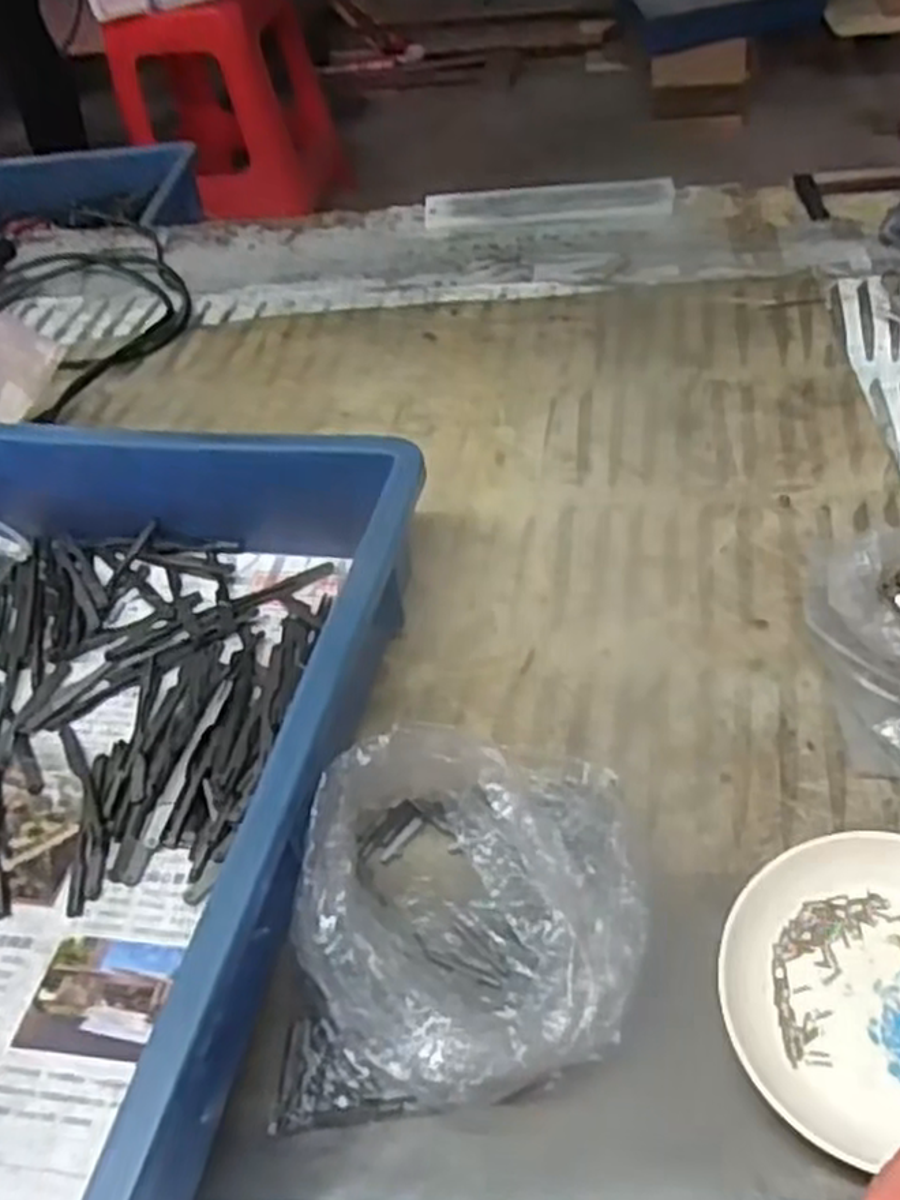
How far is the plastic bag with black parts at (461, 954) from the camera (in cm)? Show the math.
Endpoints: (448, 729), (448, 1110)
Physical span ≈ 14.4 cm
Span in pixels = 1110 − 729 = 381 px
Focal length ≈ 980 px
Distance from the camera = focal length × physical span ÷ span in pixels = 980 × 14.4 ÷ 381 = 37.0 cm
